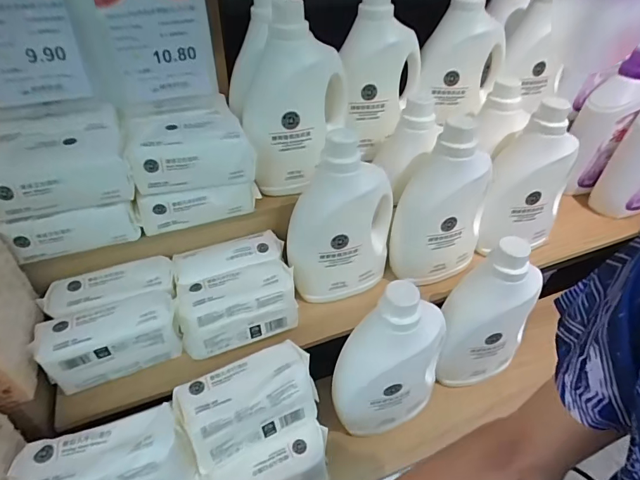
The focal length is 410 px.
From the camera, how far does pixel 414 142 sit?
768 mm

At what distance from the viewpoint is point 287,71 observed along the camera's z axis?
710mm

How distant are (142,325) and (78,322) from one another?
0.301 feet

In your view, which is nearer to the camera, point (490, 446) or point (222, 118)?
point (490, 446)

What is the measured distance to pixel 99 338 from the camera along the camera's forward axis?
23.50 inches

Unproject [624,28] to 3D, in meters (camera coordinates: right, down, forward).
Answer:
(0.756, -0.525, 1.030)

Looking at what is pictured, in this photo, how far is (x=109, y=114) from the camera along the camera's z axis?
0.71 meters

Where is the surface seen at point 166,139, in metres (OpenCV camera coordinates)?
(-0.238, -0.156, 0.643)

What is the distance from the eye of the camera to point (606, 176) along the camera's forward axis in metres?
1.01

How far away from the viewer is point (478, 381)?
0.80 m

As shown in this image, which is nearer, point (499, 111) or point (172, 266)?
point (172, 266)

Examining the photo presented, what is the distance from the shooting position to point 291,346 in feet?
2.02

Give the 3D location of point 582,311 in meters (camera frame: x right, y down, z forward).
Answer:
(0.212, 0.058, 0.336)

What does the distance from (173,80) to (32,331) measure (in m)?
0.46

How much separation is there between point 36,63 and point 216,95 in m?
0.28

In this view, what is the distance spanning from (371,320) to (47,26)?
668 mm

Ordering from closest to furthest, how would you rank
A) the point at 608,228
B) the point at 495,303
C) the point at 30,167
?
the point at 30,167
the point at 495,303
the point at 608,228

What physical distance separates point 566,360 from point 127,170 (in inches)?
23.35

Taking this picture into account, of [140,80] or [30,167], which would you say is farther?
[140,80]

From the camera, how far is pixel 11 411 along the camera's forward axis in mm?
552

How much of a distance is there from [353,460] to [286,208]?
0.45 metres

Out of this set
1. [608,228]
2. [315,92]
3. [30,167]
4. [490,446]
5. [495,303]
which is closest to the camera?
[490,446]

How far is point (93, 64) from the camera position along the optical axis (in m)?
0.69
